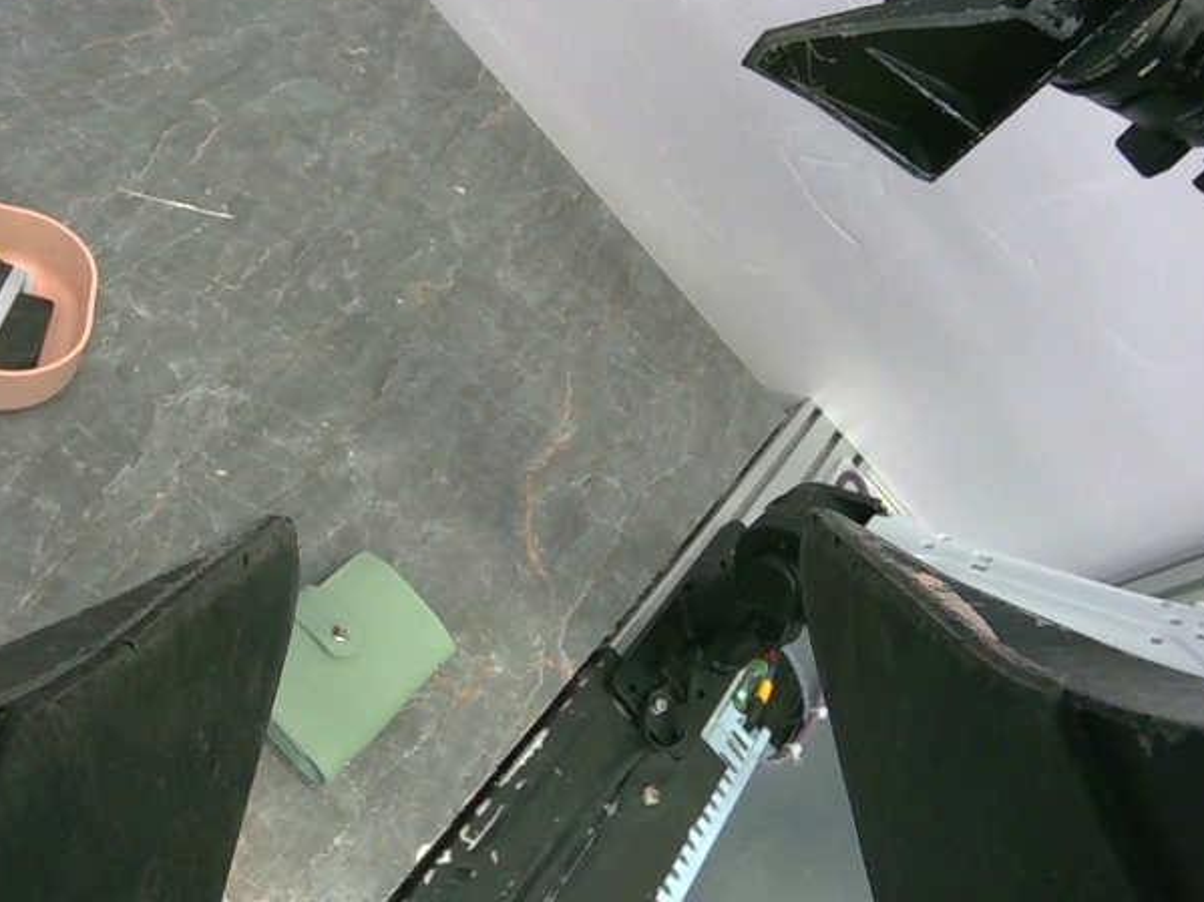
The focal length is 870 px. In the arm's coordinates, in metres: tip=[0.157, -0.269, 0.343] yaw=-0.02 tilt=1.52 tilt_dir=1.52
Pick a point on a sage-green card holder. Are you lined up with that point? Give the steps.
Sage-green card holder: pixel (368, 645)
Spot straight below the gripper: (156, 850)
Offset right in the image ~ 0.078 m
Offset up in the image ~ 0.104 m
Image right, in the arm's axes = (cos(yaw), sin(yaw)) = (cos(-0.02), sin(-0.02)) = (1.000, -0.020)
Image up, in the arm's axes = (-sin(yaw), cos(yaw)) = (0.020, 1.000)
Move = offset right * image right + offset up * image up = 0.078 * (1.000, -0.020) + 0.104 * (0.020, 1.000) = (0.080, 0.102) m
Goal = tip + move = (0.157, -0.269) + (0.080, 0.102) = (0.237, -0.167) m
Length of the move = sqrt(0.080**2 + 0.102**2) = 0.130 m
Lined up (within 0.02 m)? 0.130 >= 0.02, so no
